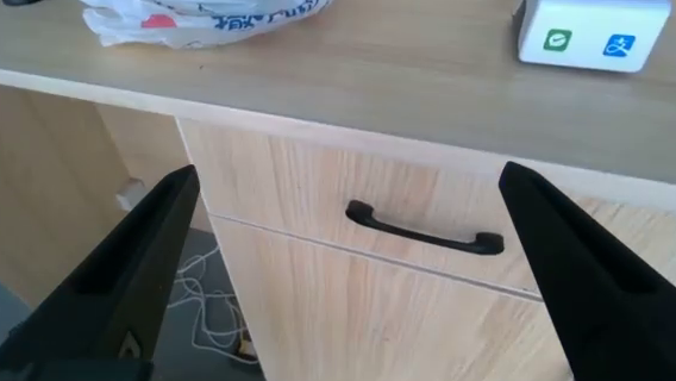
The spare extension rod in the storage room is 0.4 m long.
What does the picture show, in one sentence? A wrist camera view of a light wood cabinet with a black drawer handle, a plastic bag and a small white device on top, and loose cables at lower left.
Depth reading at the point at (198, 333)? 105.9 cm.
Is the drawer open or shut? Shut.
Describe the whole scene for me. A gripper with two dark fingers is facing a light wood cabinet with a black pull on its front. The top surface holds a white plastic bag with blue lettering and a white device with green and blue logos. To the left is an open space with tangled white cables on a dark floor.
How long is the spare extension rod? The spare extension rod is 0.4 m long.
